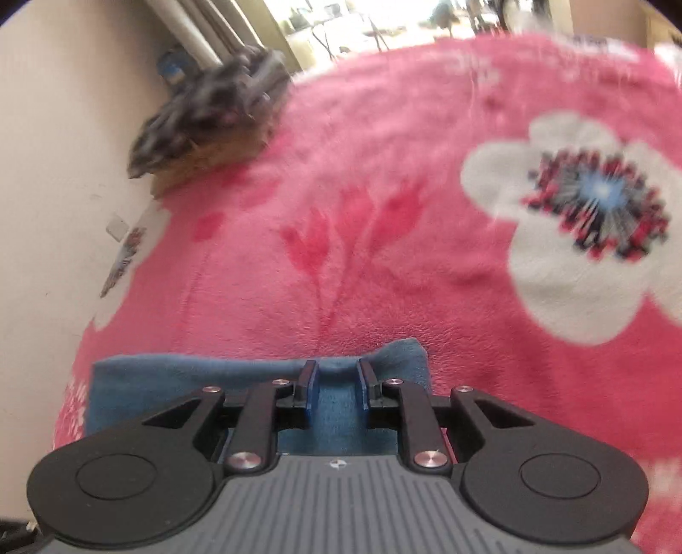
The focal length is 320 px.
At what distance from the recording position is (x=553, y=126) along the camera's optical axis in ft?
0.71

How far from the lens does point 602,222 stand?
0.498 feet

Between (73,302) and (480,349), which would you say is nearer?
(480,349)

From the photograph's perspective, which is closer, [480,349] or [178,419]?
[178,419]

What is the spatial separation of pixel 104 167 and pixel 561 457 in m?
1.33

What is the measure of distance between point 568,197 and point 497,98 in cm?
16.9

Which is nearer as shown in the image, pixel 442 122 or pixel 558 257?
pixel 558 257

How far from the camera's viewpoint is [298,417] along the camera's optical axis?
8.7cm

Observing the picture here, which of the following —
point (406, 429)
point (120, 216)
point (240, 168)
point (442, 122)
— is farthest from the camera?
point (120, 216)

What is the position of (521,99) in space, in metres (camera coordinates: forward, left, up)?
(0.252, -0.192, 0.202)

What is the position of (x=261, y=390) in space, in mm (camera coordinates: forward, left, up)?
(87, 23, -29)

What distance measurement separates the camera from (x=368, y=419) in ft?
0.30

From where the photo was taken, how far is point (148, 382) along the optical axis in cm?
14.7

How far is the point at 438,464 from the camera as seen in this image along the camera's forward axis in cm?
5.1

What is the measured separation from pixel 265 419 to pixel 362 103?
1.278 ft

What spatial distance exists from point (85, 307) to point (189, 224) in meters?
0.85

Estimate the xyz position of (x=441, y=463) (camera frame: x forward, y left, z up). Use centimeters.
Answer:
(5.2, -1.9, -3.3)

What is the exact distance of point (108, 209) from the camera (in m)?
0.91

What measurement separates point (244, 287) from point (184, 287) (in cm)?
7.4

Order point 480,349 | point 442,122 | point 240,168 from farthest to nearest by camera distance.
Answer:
point 240,168
point 442,122
point 480,349

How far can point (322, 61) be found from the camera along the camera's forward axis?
170.4cm

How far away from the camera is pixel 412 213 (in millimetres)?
216

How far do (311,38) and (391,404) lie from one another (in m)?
2.19
